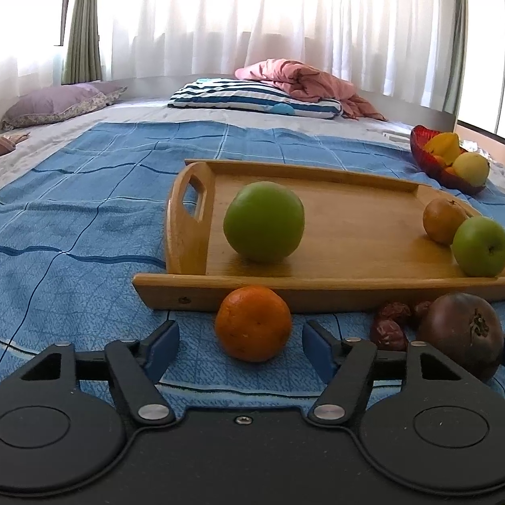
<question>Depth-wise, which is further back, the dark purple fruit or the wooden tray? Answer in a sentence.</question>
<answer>Of the dark purple fruit and the wooden tray, the more remote from the camera is the wooden tray.</answer>
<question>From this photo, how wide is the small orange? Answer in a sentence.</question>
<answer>A grasp on the small orange requires a jaw opening of about 4.1 cm.</answer>
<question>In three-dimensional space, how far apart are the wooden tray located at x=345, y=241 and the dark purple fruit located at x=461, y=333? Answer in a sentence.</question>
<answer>Taking depth into account, the wooden tray and the dark purple fruit are 15.2 cm apart.</answer>
